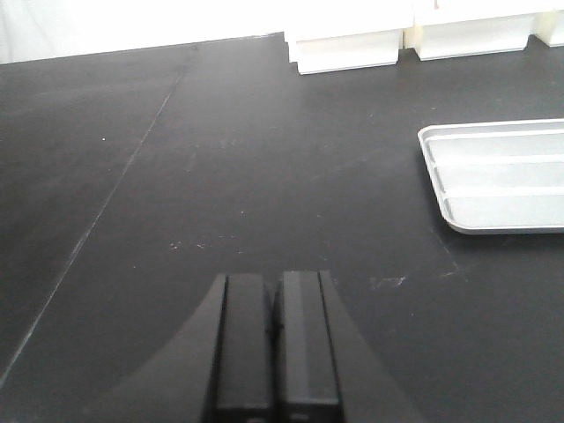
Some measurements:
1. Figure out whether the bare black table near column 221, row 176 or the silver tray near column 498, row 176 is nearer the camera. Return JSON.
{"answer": "silver tray"}
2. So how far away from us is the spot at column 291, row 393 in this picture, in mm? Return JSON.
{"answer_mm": 74}
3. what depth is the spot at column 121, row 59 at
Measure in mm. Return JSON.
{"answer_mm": 753}
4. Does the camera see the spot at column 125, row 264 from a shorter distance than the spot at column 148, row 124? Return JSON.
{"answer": true}
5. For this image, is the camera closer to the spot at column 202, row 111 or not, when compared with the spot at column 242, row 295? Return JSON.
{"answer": false}
